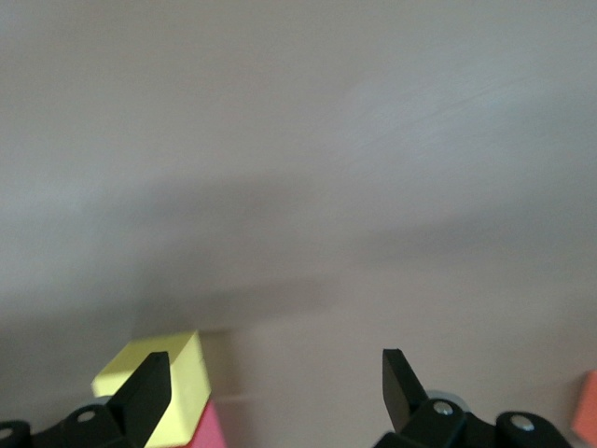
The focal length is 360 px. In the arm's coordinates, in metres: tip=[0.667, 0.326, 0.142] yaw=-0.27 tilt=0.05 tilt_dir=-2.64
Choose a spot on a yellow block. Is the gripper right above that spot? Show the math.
Yellow block: pixel (174, 429)
Where the gripper would land: (292, 270)
Offset right in the picture ≈ -0.085 m
Offset up in the picture ≈ -0.103 m
Picture right, in the arm's axes = (cos(yaw), sin(yaw)) = (cos(-0.27), sin(-0.27)) = (0.964, -0.267)
Picture up, in the arm's axes = (-sin(yaw), cos(yaw)) = (0.267, 0.964)
Move = offset right × picture right + offset up × picture up = -0.085 × (0.964, -0.267) + (-0.103) × (0.267, 0.964) = (-0.109, -0.077) m
Target = tip + move = (0.667, 0.326) + (-0.109, -0.077) = (0.558, 0.249) m
Distance to move = √((-0.109)² + (-0.077)²) = 0.133 m
Lined up (within 0.02 m)? 0.133 ≥ 0.02, so no
